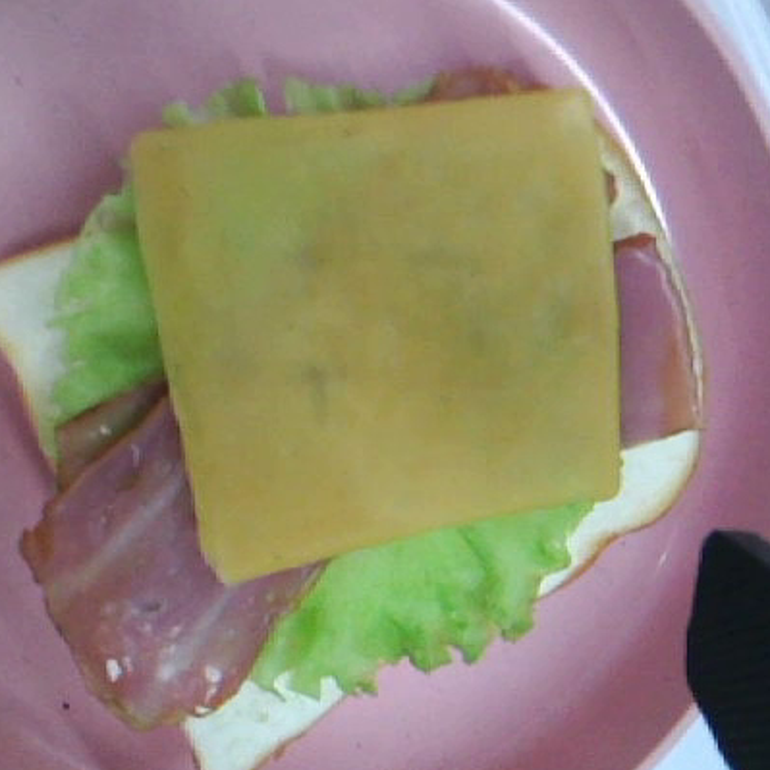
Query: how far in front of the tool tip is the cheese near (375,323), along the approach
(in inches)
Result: 2.5
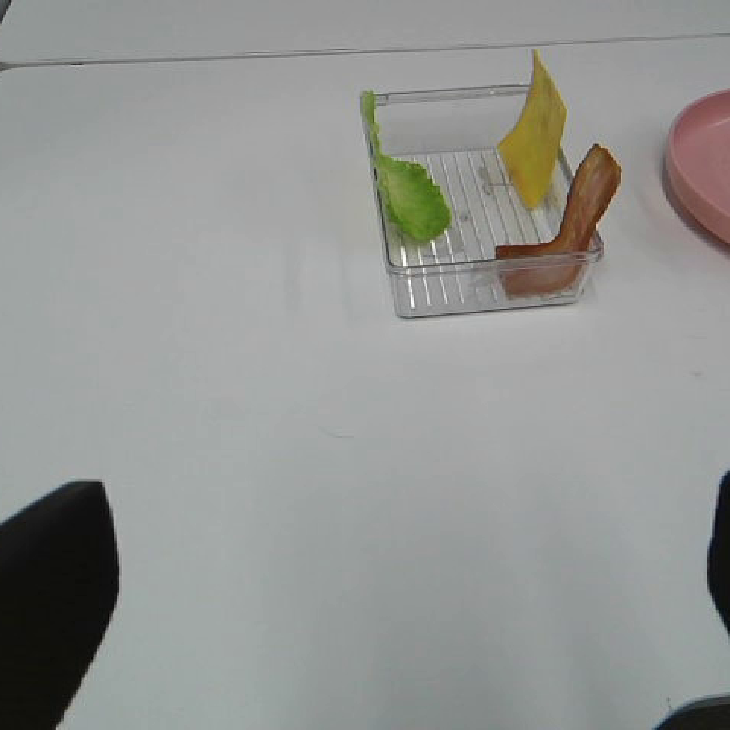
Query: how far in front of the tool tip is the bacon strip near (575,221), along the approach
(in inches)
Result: 14.4
